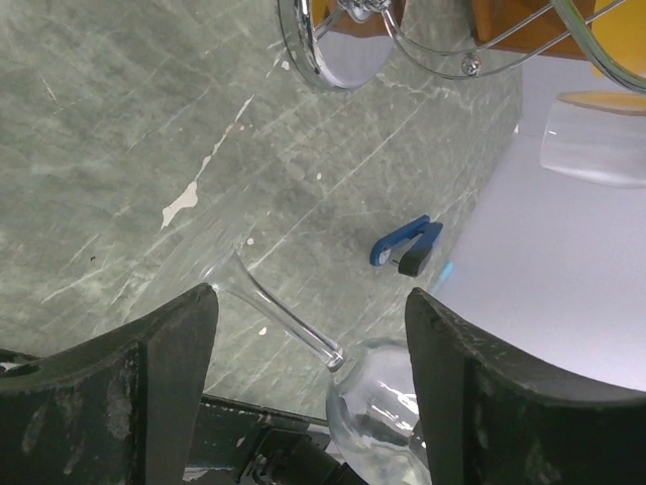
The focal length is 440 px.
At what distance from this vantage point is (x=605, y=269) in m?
0.77

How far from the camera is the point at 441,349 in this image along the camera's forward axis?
103 millimetres

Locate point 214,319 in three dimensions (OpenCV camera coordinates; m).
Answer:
(-0.038, 0.027, 0.152)

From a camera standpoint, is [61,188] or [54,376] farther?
[61,188]

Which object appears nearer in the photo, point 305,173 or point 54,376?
point 54,376

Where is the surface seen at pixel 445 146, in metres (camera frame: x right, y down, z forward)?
(0.178, -0.139, 0.629)

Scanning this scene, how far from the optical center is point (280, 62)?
0.32 m

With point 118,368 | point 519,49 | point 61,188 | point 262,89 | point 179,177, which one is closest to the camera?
point 118,368

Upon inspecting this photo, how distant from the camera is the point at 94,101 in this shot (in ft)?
0.75

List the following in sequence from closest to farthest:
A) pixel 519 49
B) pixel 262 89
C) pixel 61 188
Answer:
pixel 61 188, pixel 262 89, pixel 519 49

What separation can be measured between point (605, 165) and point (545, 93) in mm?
595

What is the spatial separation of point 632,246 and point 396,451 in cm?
79.4

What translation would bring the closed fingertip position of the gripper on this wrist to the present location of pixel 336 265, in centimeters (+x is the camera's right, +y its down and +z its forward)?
(2.0, 0.7, 34.9)

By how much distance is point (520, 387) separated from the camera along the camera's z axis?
0.07 metres

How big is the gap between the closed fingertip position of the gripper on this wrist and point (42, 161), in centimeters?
16.5

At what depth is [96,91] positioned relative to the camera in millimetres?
229

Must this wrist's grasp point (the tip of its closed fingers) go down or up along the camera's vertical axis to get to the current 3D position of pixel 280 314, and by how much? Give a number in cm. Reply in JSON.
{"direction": "down", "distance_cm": 5.4}

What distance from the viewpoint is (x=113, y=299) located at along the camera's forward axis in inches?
11.07

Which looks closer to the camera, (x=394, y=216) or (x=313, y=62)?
(x=313, y=62)

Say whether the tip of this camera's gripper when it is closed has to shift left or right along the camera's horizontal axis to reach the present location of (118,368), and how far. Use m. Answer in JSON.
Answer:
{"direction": "left", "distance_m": 0.034}

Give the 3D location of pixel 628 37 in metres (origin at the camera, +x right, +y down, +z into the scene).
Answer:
(0.215, -0.144, 0.301)

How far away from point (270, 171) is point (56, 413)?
0.999 feet

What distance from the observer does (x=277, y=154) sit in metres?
0.35

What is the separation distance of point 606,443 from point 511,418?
0.02 meters

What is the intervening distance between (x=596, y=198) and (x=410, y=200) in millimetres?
470

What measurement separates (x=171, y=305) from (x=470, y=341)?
80 millimetres

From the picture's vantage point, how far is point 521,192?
89.5 cm
